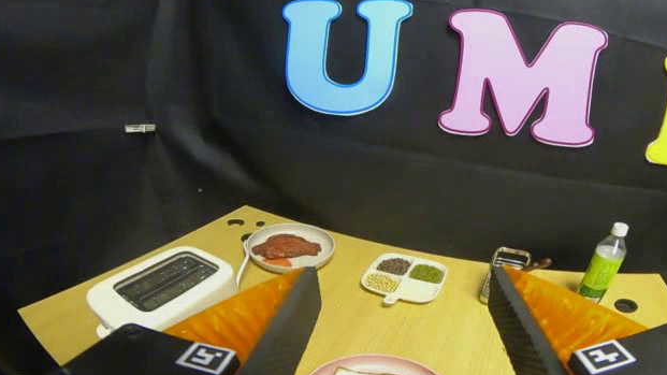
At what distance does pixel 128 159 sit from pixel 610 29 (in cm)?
129.2

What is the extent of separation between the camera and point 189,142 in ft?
3.275

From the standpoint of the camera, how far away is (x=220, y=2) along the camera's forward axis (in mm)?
833

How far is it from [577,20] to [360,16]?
0.477 m

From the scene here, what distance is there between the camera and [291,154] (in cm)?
89.4

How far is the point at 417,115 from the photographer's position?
0.723 m

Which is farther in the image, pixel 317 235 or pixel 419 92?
pixel 317 235

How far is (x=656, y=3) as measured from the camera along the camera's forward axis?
0.398 metres

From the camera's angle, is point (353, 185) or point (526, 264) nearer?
point (526, 264)

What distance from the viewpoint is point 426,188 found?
2.543 ft

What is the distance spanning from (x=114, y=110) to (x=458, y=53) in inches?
36.58

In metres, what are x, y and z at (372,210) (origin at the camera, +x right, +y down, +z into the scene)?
(0.092, 0.064, 0.854)

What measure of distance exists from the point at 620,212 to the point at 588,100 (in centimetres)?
31.4

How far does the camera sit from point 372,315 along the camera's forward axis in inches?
22.83

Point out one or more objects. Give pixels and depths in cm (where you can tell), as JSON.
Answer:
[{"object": "white toaster", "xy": [159, 287], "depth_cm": 38.0}, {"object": "table", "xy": [457, 340], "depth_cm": 50.3}, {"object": "metal grater", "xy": [508, 259]}, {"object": "green bottle", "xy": [603, 262], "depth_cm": 47.5}]

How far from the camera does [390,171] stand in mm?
796

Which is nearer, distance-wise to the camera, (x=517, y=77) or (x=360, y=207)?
(x=517, y=77)

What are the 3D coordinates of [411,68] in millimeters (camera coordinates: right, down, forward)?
(160, -288, 689)
